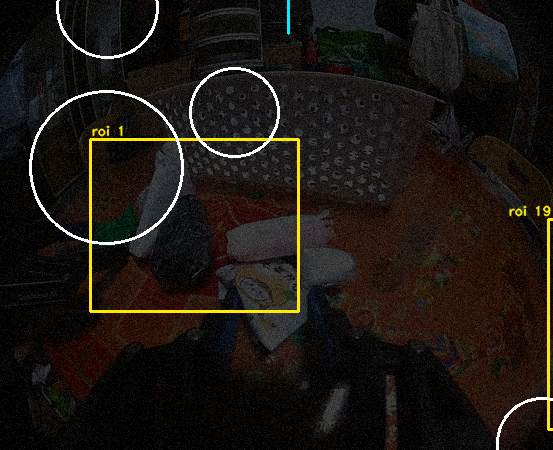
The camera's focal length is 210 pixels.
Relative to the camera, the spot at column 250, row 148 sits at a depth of 0.19 m.
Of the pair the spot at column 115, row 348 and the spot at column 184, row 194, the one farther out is the spot at column 184, row 194.
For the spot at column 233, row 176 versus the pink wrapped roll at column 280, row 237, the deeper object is the spot at column 233, row 176.
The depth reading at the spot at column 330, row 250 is 0.13 m.
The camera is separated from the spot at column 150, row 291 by 0.14 m.
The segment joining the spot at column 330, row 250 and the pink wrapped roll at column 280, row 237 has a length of 0.03 m.
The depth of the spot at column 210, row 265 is 0.16 m.
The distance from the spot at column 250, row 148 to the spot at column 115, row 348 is 0.21 m.
